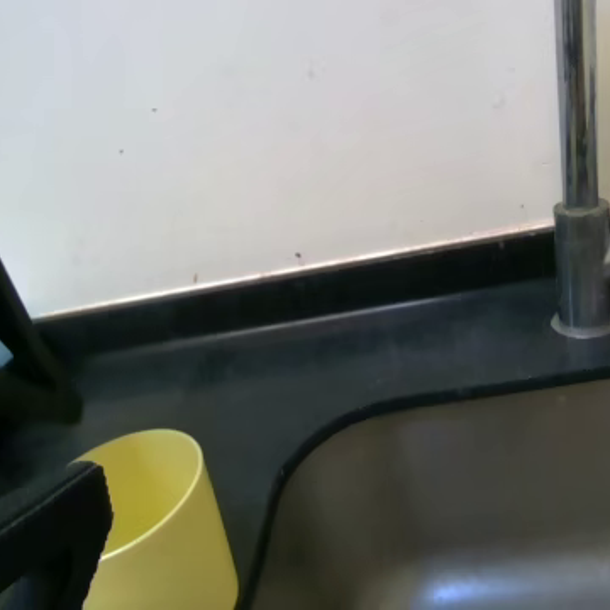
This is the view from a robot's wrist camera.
State the distance between the gripper fingertips and the faucet. Round it. Spell it out. -> thirty-three centimetres
What lateral and vertical jog brings the TCP onto the line toward the yellow cup? Round it. Spell it out. -> left: eight centimetres, then down: ten centimetres
Suppose you drive the end effector forward by 3 centimetres. Would you still come up short of the yellow cup? Yes or no? -> yes
